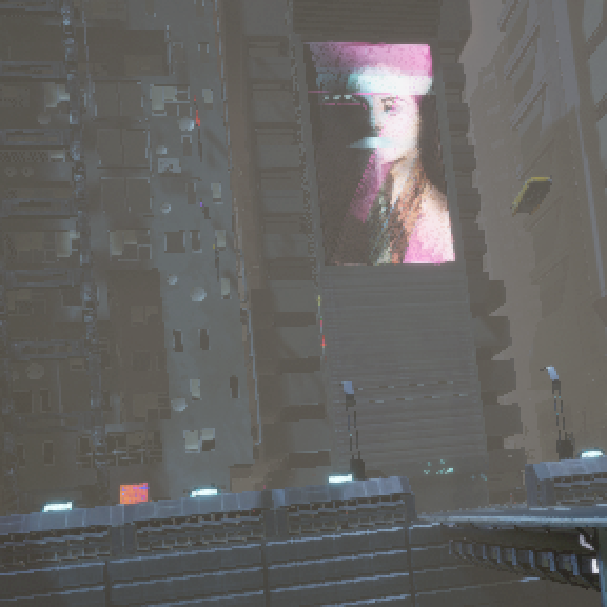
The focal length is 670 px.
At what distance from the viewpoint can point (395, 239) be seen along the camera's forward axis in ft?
211

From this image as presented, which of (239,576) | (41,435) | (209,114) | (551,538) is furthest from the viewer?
(209,114)

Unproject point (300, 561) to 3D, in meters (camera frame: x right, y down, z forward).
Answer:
(-0.18, 10.52, 26.17)

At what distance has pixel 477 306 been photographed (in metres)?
45.9

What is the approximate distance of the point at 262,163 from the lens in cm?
4680

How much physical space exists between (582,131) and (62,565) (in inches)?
2311

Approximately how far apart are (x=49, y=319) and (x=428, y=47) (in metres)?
30.0

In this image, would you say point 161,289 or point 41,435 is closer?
point 41,435

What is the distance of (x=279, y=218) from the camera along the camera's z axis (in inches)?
1824

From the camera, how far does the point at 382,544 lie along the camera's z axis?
26448mm

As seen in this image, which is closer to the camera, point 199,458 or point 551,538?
point 551,538

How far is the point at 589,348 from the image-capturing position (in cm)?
6263

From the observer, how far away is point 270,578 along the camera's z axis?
25.7m

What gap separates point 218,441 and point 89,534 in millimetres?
13859

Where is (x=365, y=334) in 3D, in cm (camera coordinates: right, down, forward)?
(380, 201, 4083)

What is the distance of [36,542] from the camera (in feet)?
84.8

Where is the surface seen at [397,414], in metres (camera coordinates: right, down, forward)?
(5.61, 6.67, 39.50)

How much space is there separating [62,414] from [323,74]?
40054mm

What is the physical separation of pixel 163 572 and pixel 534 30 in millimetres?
69189

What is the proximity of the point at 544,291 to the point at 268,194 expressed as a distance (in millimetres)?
39629

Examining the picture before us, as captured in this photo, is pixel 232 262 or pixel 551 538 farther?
pixel 232 262

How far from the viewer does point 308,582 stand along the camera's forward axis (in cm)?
2592

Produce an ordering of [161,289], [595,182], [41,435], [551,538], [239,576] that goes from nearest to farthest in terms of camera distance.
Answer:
[551,538]
[239,576]
[41,435]
[161,289]
[595,182]
